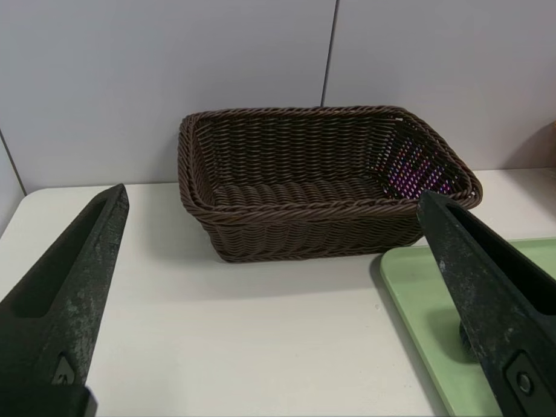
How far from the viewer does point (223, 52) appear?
44.2 cm

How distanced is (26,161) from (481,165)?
2.130ft

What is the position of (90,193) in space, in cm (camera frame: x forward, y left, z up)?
(50.4, 25.3, 2.0)

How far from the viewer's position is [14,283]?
38.2 cm

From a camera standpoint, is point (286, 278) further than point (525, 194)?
No

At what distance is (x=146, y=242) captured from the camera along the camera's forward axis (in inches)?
17.46

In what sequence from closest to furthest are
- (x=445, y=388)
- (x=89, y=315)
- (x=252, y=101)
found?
(x=89, y=315), (x=445, y=388), (x=252, y=101)

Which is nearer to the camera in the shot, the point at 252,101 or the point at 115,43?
the point at 115,43

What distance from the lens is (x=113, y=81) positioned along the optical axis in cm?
43.7

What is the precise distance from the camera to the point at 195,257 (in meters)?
0.429

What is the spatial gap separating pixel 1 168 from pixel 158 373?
1.080 ft

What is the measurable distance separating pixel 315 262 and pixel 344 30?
26.5 cm

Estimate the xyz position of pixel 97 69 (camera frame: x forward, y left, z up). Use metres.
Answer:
(0.425, 0.206, 0.158)

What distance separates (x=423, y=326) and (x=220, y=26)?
0.372m

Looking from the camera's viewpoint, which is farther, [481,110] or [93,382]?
[481,110]

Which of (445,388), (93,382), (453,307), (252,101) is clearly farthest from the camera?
(252,101)

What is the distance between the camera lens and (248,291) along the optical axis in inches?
15.67

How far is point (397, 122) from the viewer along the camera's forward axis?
51.4cm

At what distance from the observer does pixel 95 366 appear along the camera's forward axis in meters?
0.320

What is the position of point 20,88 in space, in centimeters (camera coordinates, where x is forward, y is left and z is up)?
(42.0, 29.7, 13.8)

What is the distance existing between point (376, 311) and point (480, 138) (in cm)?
33.8

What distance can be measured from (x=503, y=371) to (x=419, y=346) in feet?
0.956

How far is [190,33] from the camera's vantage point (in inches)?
16.59
